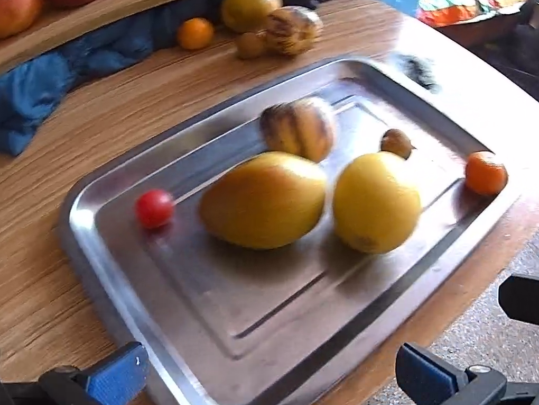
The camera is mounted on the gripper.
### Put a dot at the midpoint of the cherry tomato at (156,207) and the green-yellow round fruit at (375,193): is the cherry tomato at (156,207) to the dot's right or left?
Left.

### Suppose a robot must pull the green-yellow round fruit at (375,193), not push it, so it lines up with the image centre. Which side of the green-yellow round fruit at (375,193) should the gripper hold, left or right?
Left.

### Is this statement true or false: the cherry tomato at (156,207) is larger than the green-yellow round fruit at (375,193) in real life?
False.

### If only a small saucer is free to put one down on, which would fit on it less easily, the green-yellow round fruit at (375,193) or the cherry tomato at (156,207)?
The green-yellow round fruit.

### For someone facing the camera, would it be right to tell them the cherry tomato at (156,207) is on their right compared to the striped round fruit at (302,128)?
Yes.

